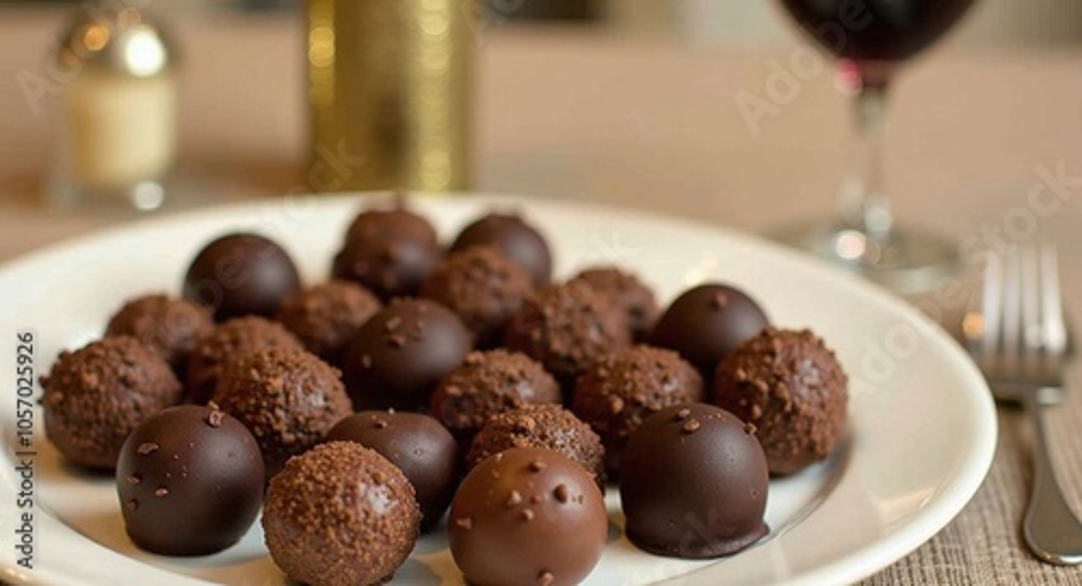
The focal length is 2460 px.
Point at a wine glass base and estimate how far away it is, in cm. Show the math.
Pixel: (881, 256)
Edges: (771, 234), (961, 269)
Size in the image = sqrt((961 - 771)^2 + (269 - 234)^2) = 193 px
Actual size: about 6.0 cm
Depth = focal length * actual size / size in the image = 2460 * 6.0 / 193 = 76.5 cm
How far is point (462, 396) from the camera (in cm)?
60.1
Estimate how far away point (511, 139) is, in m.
0.86
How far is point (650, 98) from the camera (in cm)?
89.3
